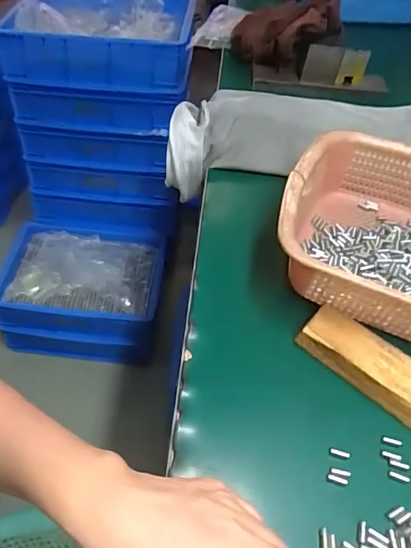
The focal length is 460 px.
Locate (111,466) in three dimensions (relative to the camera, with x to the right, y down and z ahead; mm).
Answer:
(-57, 115, 274)

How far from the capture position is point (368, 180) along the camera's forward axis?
0.529 meters

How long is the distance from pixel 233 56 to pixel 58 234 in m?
0.667

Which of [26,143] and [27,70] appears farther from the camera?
[26,143]

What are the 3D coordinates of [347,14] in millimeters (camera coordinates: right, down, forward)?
(284, -527, 959)

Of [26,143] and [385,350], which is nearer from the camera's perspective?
[385,350]

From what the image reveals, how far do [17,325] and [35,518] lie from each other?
0.844m

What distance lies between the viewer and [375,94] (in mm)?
738

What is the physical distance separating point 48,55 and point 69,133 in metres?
0.178

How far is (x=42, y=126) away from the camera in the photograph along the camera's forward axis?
3.420ft

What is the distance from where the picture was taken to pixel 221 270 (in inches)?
26.58

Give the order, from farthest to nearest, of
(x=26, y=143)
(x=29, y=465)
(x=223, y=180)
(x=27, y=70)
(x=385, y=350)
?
(x=26, y=143), (x=27, y=70), (x=223, y=180), (x=385, y=350), (x=29, y=465)

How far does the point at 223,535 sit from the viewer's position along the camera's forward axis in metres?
0.248

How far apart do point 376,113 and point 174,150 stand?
30.2cm

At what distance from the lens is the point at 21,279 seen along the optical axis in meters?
1.129

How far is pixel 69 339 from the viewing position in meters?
1.154

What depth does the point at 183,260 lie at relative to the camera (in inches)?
51.03

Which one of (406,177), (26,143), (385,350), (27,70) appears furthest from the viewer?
(26,143)

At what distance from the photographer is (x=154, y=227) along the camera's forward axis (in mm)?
1267

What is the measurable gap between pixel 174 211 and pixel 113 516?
101.6cm

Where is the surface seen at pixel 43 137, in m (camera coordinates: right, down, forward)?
(-0.390, -0.328, 1.064)

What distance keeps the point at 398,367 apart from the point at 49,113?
92.7 cm

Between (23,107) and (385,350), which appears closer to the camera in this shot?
(385,350)
